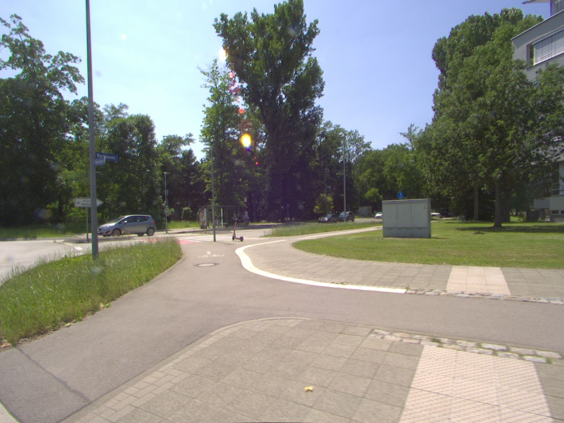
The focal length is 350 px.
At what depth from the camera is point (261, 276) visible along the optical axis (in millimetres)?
7752

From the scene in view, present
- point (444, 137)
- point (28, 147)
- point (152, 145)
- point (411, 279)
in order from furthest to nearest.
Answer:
point (152, 145)
point (28, 147)
point (444, 137)
point (411, 279)

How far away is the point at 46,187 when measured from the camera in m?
34.7

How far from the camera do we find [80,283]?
565 cm

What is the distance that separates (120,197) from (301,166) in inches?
1232

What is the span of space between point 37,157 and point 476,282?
133ft

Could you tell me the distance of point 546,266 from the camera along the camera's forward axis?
745 cm

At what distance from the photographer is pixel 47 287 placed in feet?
18.6

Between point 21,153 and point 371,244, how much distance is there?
35071 millimetres

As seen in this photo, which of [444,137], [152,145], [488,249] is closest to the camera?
[488,249]

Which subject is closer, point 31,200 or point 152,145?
point 31,200

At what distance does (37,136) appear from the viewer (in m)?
33.9

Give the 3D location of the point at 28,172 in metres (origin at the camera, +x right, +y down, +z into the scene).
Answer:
(-24.07, -3.54, 32.05)

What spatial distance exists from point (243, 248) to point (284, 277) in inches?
269

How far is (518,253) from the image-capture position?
9112 mm

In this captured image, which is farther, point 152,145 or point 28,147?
point 152,145

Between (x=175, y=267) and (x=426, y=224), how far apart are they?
35.7 feet

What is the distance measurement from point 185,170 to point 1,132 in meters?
27.6

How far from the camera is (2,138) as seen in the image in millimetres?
32915

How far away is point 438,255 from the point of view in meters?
9.52

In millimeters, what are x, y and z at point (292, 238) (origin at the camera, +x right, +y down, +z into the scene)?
(573, 1479, 20037)

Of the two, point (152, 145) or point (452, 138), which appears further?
point (152, 145)

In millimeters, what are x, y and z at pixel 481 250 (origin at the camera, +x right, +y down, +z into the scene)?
(5629, 1076, 9955)
